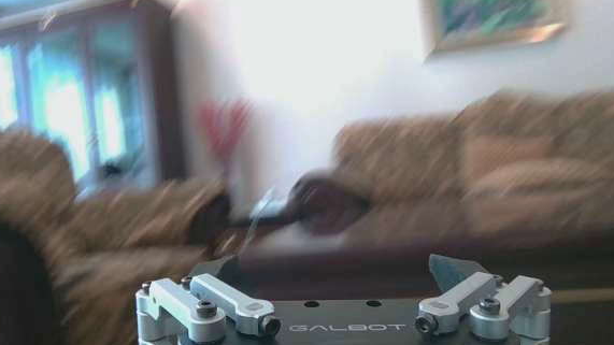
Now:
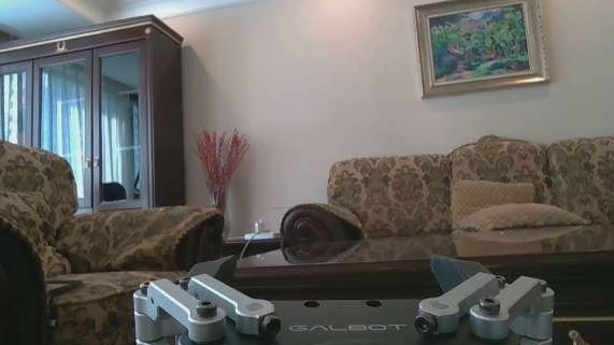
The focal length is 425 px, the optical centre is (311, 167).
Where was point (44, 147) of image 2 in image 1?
[42, 124]
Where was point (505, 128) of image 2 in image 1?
[518, 82]
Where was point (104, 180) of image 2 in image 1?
[106, 155]
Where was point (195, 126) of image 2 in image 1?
[195, 94]
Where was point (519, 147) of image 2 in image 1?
[533, 103]
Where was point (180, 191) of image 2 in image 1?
[184, 163]
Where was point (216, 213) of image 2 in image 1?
[226, 187]
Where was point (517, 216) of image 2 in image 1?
[537, 176]
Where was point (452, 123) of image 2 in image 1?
[462, 79]
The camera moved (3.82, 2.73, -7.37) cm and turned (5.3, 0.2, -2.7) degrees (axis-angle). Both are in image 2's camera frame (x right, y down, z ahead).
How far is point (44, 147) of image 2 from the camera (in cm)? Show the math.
In image 1: (42, 124)
Lens distortion: small
Without the rotation = (42, 124) rotated by (-5.3, -0.2, 2.7) degrees = (43, 151)
Disparity in y = 151 - 147 = 4 px, too small to triangulate
Estimated depth ≈ 302.5 cm
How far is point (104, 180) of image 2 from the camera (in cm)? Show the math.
In image 1: (106, 155)
Lens distortion: small
Without the rotation = (106, 155) rotated by (-5.3, -0.2, 2.7) degrees = (104, 185)
Disparity in y = 185 - 180 = 5 px, too small to triangulate
Estimated depth ≈ 290.0 cm
